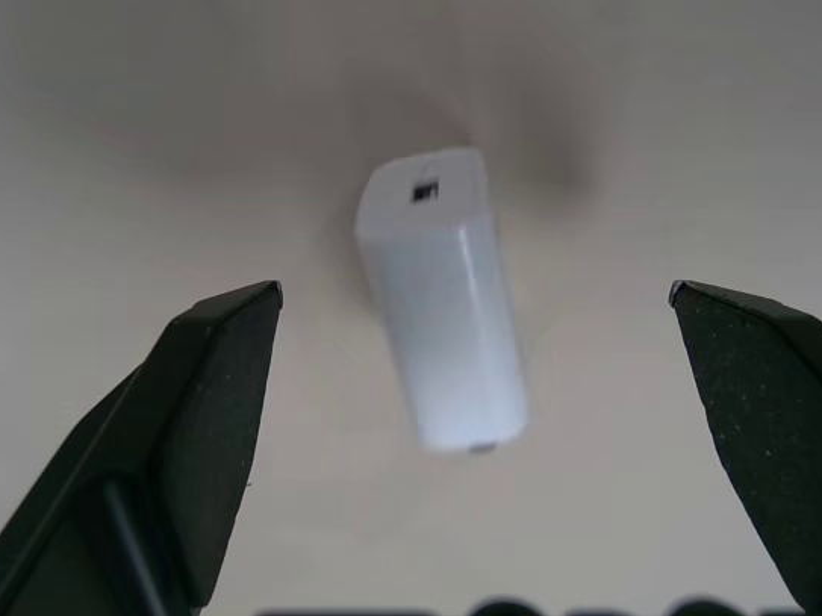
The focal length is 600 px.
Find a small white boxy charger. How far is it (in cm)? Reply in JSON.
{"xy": [442, 297], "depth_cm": 10.2}
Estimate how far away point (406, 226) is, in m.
0.10
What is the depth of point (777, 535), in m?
0.07
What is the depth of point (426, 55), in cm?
11.2
